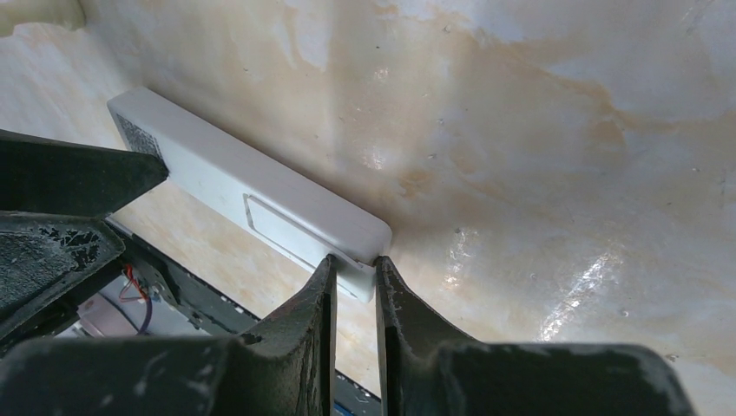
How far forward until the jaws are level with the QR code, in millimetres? 59mm
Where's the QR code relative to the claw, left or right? left
